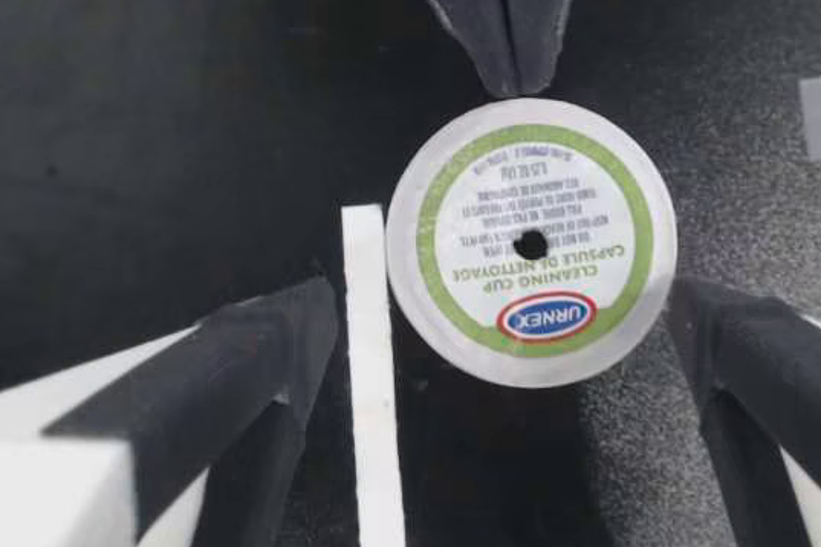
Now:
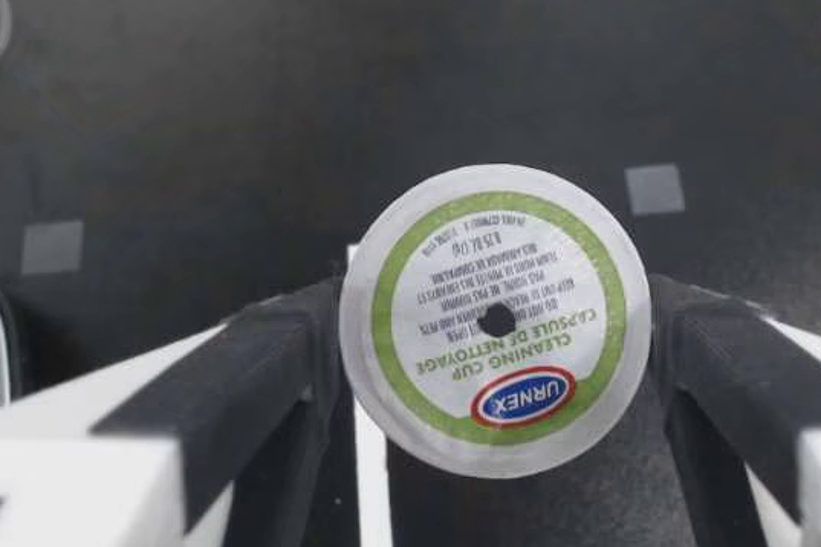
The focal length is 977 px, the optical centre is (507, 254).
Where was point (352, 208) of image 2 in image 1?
[348, 148]
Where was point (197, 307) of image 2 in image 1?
[103, 315]
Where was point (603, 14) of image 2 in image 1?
out of view
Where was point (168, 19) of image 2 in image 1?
out of view
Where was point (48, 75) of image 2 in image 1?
out of view
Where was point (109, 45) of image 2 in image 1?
out of view
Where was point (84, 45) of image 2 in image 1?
out of view
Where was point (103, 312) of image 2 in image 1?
out of view
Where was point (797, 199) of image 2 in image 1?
out of view
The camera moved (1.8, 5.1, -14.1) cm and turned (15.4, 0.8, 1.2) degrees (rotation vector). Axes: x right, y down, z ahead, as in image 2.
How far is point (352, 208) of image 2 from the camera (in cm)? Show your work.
In image 1: (348, 148)
Lens distortion: small
Without the rotation = (348, 148) rotated by (-15.4, -0.8, -1.2) degrees = (333, 416)
Parallax in y = 416 − 208 = 208 px
Pixels from centre = 416 − 254 = 162 px
Depth = (focal length × move down − pixels from centre × move ahead) ÷ parallax = (977 × 5.1 − 162 × (-14.1)) ÷ 208 = (4982.7 − (-2284.2)) ÷ 208 = 7266.9 ÷ 208 = 34.9 cm
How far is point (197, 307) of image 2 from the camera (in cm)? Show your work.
In image 1: (103, 315)
Lens distortion: small
Without the rotation = (103, 315) rotated by (-15.4, -0.8, -1.2) degrees = (68, 601)
Parallax in y = 601 − 307 = 294 px
Pixels from centre = 601 − 254 = 347 px
Depth = (focal length × move down − pixels from centre × move ahead) ÷ parallax = (977 × 5.1 − 347 × (-14.1)) ÷ 294 = (4982.7 − (-4892.7)) ÷ 294 = 9875.4 ÷ 294 = 33.6 cm
